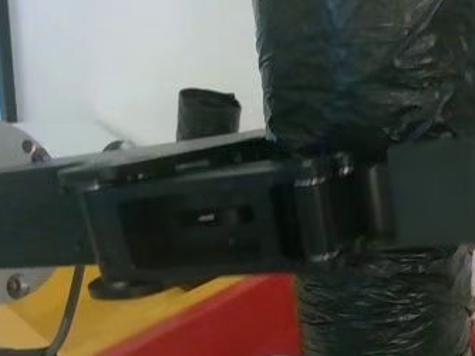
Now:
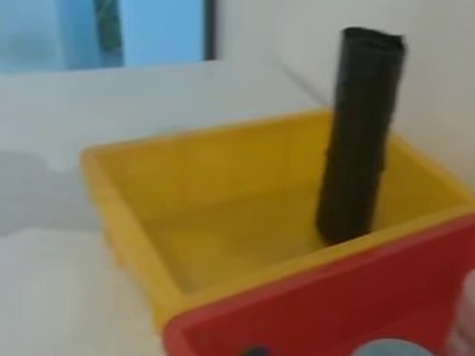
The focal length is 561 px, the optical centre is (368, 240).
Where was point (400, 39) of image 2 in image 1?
[231, 96]
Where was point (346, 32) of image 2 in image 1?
[183, 94]
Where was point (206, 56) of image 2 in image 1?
[6, 117]
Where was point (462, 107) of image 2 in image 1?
hidden
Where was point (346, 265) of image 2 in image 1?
[214, 302]
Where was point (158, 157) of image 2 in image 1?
out of view
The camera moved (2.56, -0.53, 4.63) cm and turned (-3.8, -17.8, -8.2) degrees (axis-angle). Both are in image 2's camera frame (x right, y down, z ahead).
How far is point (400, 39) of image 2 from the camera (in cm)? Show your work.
Match in image 1: (231, 96)
Lens distortion: small
With the camera's turn undone = (231, 96) rotated by (3.8, 17.8, 8.2) degrees = (431, 53)
Parallax in x = 431 − 400 = 31 px
Pixels from centre = 431 − 368 = 63 px
Depth = (focal length × move right − pixels from centre × move ahead) / parallax = (561 × 2.56 − 63 × 4.63) / 31 = (1436.16 − 291.69) / 31 = 1144.47 / 31 = 36.9 cm
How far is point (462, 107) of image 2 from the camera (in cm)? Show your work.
Match in image 1: hidden, so can't triangulate
Estimated depth ≈ 47.1 cm
